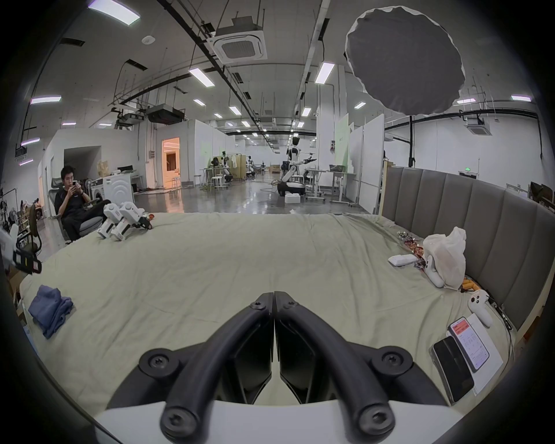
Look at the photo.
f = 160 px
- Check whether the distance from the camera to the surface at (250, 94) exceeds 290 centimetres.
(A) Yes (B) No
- (A) Yes
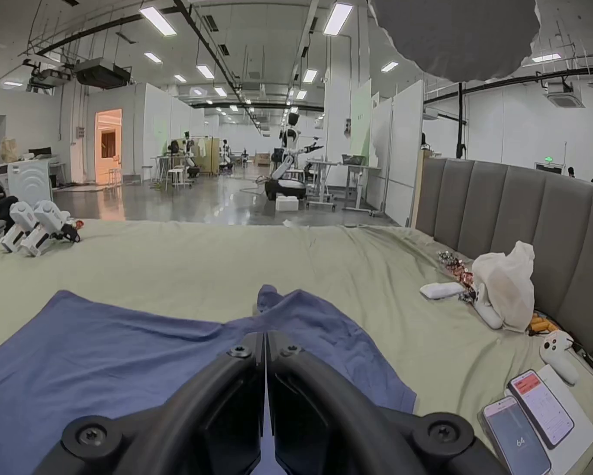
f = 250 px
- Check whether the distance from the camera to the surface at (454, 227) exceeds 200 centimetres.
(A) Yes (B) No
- (B) No
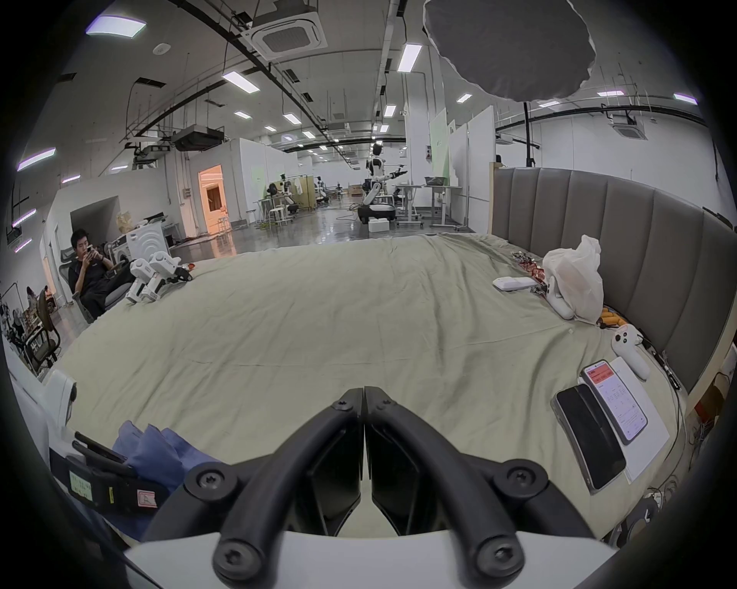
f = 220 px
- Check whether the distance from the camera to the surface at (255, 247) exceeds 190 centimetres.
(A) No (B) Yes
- (B) Yes
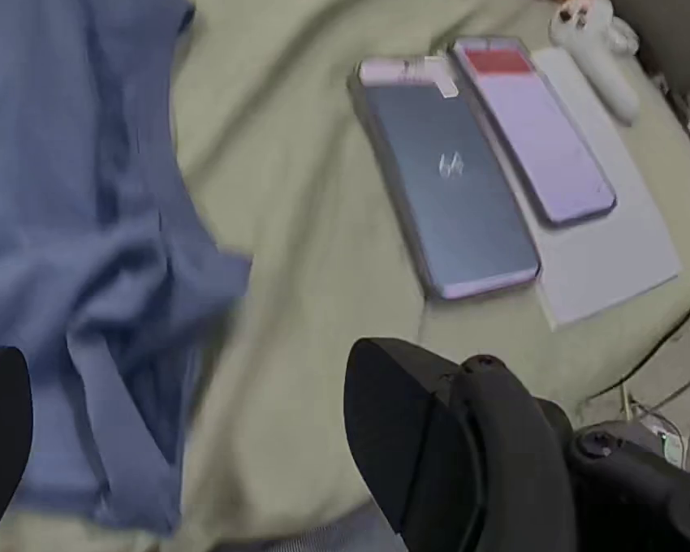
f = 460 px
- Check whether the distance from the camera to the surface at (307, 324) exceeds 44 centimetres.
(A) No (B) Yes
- (A) No
